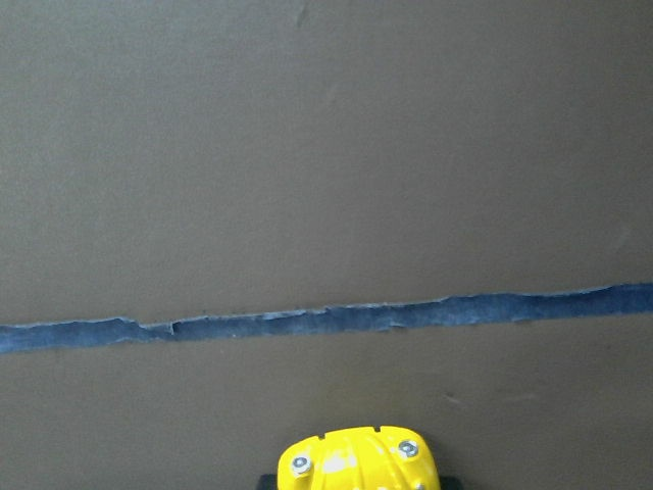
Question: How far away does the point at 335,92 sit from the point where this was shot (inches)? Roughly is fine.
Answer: 6

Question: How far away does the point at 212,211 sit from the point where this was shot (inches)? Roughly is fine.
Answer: 6

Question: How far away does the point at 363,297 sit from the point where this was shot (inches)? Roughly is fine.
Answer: 6

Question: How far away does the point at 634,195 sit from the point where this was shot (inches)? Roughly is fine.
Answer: 6

